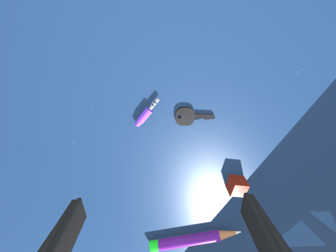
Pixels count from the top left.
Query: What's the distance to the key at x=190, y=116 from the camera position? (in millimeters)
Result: 184mm
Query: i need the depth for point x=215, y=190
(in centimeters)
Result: 23.4cm
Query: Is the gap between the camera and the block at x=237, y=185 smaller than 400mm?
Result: yes
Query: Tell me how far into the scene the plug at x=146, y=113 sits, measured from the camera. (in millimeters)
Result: 176mm
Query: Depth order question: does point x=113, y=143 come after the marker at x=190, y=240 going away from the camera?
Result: no
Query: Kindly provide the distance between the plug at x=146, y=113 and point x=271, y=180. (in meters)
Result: 0.181m
